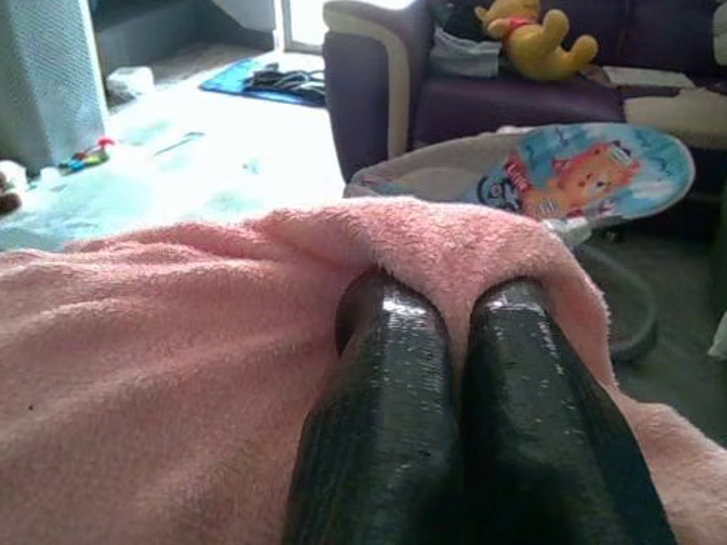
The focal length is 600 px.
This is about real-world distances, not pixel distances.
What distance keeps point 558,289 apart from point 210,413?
2.19 inches

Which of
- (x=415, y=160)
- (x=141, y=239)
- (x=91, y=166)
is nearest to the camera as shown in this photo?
(x=141, y=239)

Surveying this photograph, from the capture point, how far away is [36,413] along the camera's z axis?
9.4 centimetres

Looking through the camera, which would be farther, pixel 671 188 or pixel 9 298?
pixel 671 188

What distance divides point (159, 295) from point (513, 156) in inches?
46.73

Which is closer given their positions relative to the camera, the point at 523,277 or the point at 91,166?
the point at 523,277

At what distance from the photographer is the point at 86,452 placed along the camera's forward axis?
85 millimetres

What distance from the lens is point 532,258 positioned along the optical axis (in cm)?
8.5

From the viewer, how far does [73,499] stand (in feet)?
0.265

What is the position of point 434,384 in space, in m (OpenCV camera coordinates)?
(0.008, 0.012, 0.064)

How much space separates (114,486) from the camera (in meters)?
0.081

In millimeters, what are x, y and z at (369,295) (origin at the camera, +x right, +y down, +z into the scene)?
(1, 3, 82)

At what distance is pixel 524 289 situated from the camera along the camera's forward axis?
0.079 metres

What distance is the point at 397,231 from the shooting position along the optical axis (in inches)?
3.50

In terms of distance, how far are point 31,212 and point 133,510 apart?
5.389ft

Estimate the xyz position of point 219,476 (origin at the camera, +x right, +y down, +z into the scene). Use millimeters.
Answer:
(-19, 27, 83)

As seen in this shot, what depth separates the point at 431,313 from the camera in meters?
0.076

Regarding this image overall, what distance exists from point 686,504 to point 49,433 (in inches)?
3.63

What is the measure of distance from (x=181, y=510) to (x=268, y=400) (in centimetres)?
2.2

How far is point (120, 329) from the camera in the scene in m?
0.106

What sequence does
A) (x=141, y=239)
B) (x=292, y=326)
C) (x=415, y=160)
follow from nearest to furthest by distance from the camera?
(x=292, y=326), (x=141, y=239), (x=415, y=160)

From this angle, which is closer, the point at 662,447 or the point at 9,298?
the point at 662,447

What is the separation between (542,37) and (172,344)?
54.86 inches
